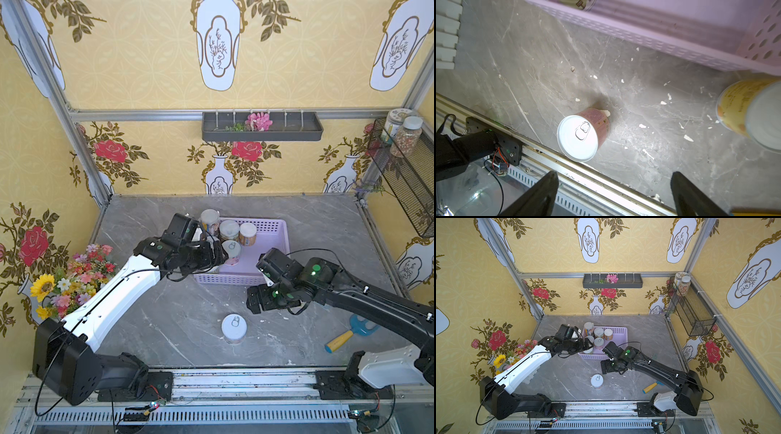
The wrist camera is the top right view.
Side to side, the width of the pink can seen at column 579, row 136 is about 7 cm.
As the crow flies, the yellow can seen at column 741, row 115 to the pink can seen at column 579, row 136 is 21 cm.
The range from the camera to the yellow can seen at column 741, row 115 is 14 cm.
